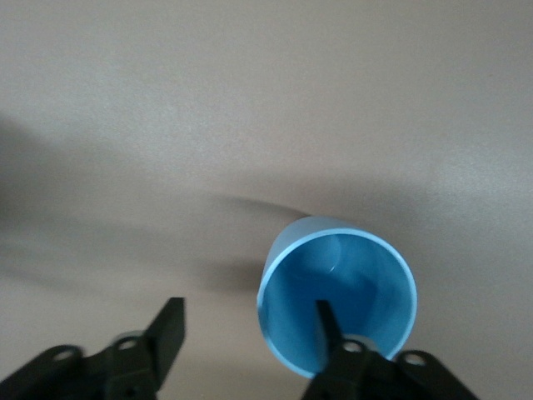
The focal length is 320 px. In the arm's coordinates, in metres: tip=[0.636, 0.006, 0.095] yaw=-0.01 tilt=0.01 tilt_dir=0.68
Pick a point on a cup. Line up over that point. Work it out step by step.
Cup: pixel (322, 258)
Where the gripper would land: (255, 269)
Offset right in the picture ≈ 0.054 m
Offset up in the picture ≈ 0.008 m
Picture right, in the arm's axes = (cos(yaw), sin(yaw)) = (cos(-0.01), sin(-0.01)) = (1.000, -0.010)
Picture up, in the arm's axes = (-sin(yaw), cos(yaw)) = (0.010, 1.000)
Move = offset right × picture right + offset up × picture up = 0.054 × (1.000, -0.010) + 0.008 × (0.010, 1.000) = (0.054, 0.007) m
Target = tip + move = (0.636, 0.006) + (0.054, 0.007) = (0.690, 0.013) m
Length of the move = √(0.054² + 0.007²) = 0.054 m
Already lined up (within 0.02 m)? 0.054 ≥ 0.02, so no
